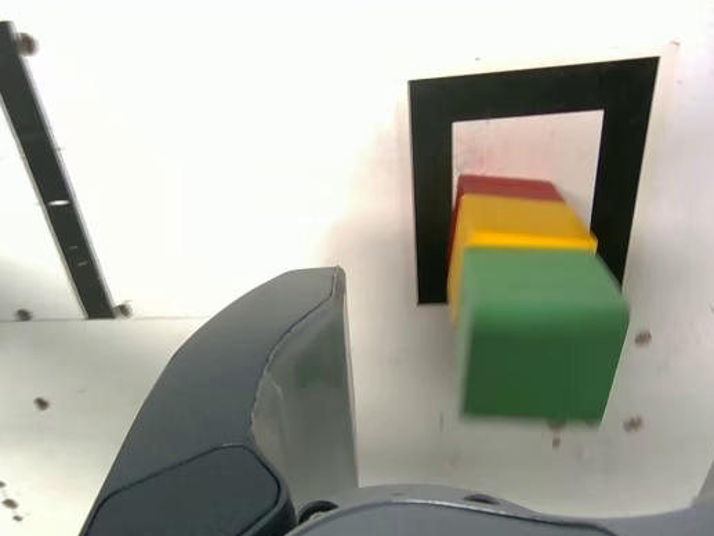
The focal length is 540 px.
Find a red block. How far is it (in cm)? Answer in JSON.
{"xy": [533, 189], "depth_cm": 22.0}
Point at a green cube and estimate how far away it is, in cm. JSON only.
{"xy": [543, 314], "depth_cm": 14.5}
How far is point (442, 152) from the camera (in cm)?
23.7
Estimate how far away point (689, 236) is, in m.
0.242
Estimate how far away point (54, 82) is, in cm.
24.5
